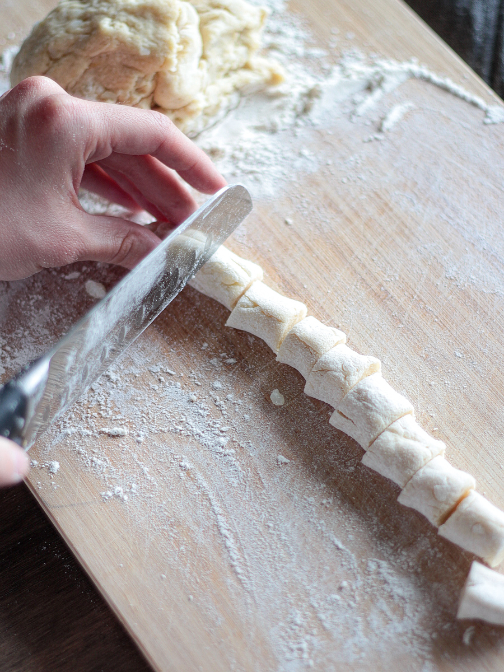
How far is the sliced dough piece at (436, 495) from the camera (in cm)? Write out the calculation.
Opposite edges: (443, 457), (401, 504)
Real size ≈ 3.0 cm
Size in the image = √((443 − 401)² + (504 − 457)²) = 63 px
Focal length ≈ 790 px
Distance = focal length × real size ÷ size in the image = 790 × 3.0 ÷ 63 = 37.6 cm
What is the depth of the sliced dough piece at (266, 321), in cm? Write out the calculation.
Opposite edges: (238, 300), (290, 329)
Real size ≈ 3.2 cm
Size in the image = √((290 − 238)² + (329 − 300)²) = 60 px
Distance = focal length × real size ÷ size in the image = 790 × 3.2 ÷ 60 = 42.1 cm
